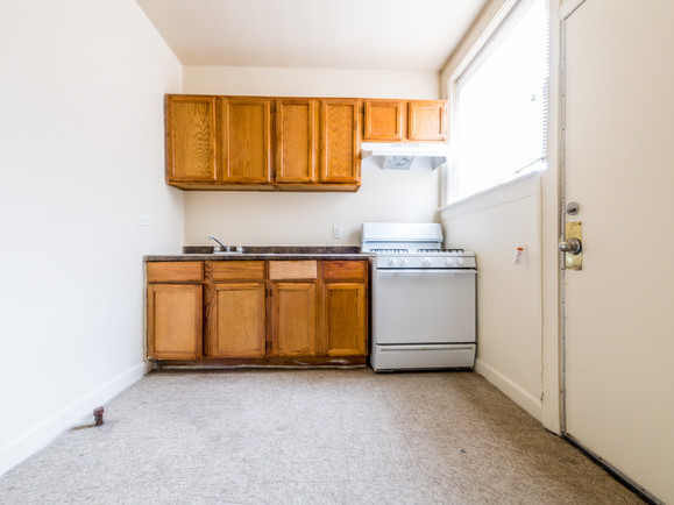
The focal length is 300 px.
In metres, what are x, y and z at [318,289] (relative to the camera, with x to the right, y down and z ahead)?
(-0.15, 0.29, 2.39)

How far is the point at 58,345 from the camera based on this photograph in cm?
150

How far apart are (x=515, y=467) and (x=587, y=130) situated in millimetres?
1459

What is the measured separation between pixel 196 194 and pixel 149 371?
1.62 meters

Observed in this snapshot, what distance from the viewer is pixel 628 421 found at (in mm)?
1156

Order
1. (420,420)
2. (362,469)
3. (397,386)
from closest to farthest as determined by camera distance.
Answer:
(362,469) < (420,420) < (397,386)

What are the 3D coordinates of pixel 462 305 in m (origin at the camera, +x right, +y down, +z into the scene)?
(0.94, 0.40, 2.30)

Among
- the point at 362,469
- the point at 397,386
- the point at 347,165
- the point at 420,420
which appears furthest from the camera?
the point at 347,165

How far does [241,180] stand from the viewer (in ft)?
8.70

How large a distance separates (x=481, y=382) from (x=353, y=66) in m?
2.95

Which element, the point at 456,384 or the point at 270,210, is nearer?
the point at 456,384

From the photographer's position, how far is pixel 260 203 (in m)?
3.00

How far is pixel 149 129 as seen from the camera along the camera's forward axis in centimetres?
235

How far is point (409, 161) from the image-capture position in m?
2.88

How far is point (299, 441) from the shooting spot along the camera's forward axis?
1430mm

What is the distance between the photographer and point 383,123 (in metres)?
2.74

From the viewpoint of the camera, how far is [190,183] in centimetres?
264

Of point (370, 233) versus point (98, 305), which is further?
point (370, 233)

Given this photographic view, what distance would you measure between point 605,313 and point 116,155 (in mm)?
2761

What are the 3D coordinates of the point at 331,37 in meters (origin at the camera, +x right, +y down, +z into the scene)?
(-0.05, -1.79, 2.53)

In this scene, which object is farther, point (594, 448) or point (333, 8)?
point (333, 8)

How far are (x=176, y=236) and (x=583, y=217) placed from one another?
2.95 metres

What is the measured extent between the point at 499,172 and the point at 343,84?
174 cm
